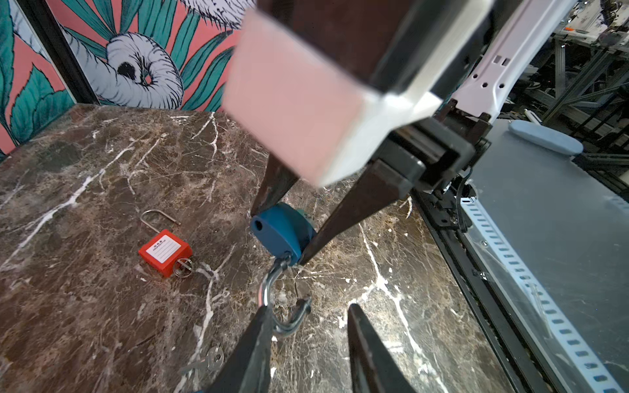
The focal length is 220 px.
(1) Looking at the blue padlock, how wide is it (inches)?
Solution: 1.3
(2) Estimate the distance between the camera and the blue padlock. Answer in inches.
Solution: 5.3
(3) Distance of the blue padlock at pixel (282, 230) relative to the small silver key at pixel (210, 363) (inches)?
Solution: 7.3
